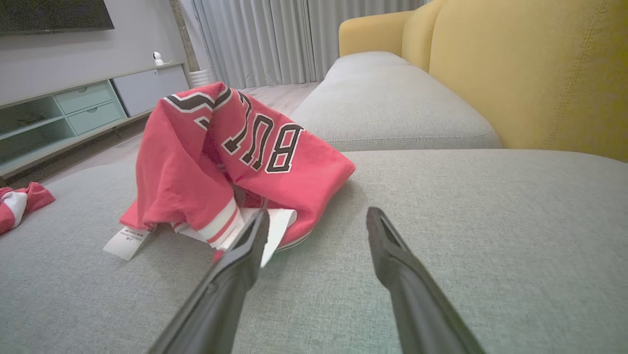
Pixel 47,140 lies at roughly 165.7 centimetres from the camera.
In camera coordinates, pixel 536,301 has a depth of 15.6 centimetres.
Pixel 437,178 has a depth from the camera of 29.0 centimetres.
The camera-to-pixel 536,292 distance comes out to 16.1 centimetres.
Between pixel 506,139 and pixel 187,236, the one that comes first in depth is pixel 187,236.
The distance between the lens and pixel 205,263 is 21.4 centimetres.
